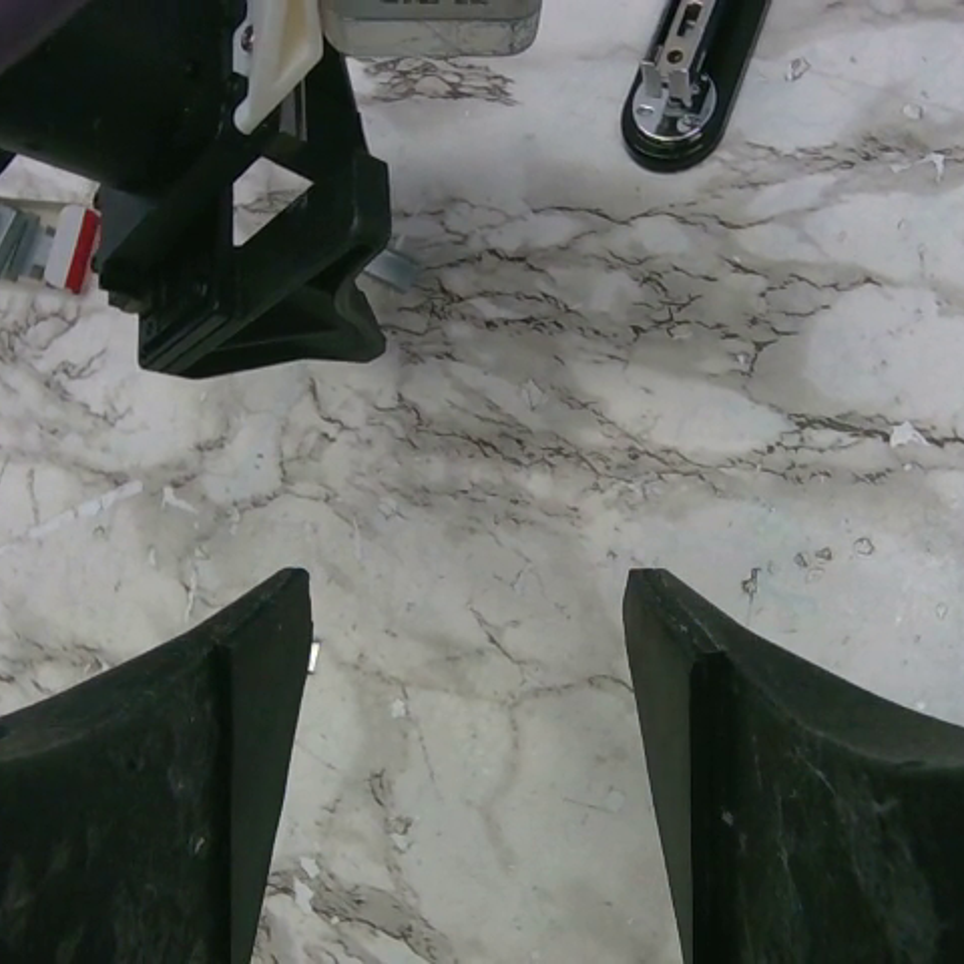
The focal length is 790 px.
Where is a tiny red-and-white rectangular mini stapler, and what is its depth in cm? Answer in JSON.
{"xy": [29, 242], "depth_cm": 37.0}
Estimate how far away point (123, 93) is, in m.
0.172
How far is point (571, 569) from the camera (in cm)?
27.3
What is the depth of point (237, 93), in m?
0.168
